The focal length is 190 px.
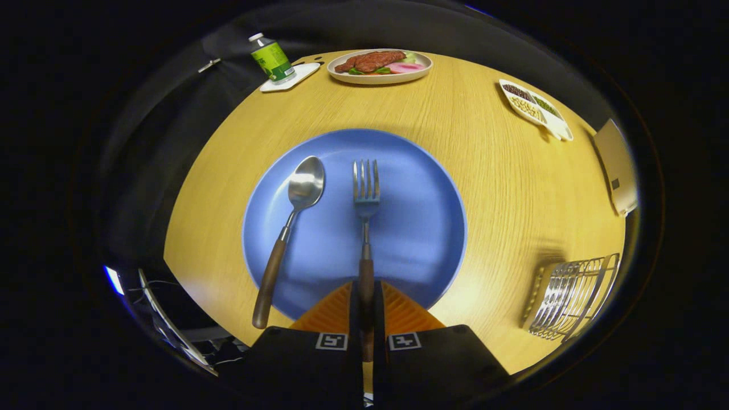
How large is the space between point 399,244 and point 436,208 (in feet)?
0.17

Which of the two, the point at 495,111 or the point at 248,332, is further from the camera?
the point at 495,111

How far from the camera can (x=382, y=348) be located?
0.210ft

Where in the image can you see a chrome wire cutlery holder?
(572,296)

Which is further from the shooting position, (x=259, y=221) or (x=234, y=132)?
(x=234, y=132)

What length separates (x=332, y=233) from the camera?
17.4 centimetres

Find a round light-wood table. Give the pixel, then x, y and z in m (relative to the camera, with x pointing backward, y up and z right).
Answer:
(490,171), at (-0.174, 0.054, 0.136)

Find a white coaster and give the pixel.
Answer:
(304, 73)

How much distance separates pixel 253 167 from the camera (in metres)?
0.23

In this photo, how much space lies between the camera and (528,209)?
153mm

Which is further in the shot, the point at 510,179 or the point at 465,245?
the point at 510,179

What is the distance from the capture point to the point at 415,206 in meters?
0.17

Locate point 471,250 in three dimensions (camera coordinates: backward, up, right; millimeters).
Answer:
(-156, -41, 98)

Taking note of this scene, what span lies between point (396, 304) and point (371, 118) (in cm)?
24.0

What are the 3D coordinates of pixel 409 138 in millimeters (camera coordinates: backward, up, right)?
(-201, 100, 47)

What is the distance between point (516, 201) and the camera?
0.16 metres

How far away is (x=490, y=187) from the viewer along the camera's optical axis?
0.17 m

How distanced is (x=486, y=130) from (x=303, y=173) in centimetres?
23.8

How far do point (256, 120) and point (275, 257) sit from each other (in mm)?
307

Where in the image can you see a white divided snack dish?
(535, 101)

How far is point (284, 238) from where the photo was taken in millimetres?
156
